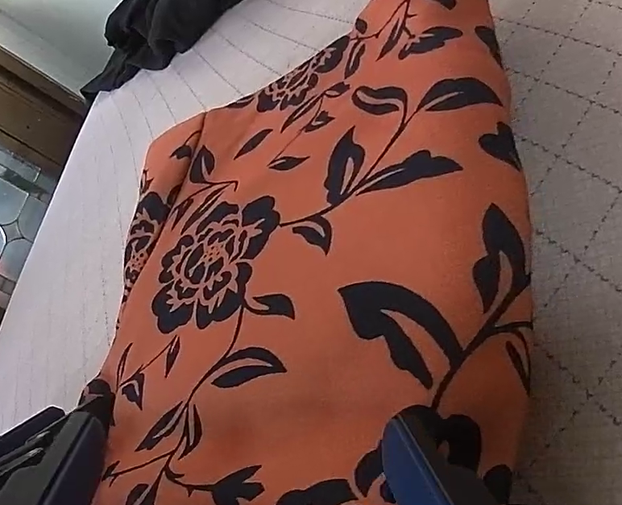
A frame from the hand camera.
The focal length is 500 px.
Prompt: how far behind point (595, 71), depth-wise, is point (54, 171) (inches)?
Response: 36in

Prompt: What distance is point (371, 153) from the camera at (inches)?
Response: 7in

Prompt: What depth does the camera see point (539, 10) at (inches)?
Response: 11in

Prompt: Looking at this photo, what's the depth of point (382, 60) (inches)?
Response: 8in

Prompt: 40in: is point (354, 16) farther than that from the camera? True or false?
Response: False

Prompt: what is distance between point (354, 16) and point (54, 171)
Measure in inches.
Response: 39in

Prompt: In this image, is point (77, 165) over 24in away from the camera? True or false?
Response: True

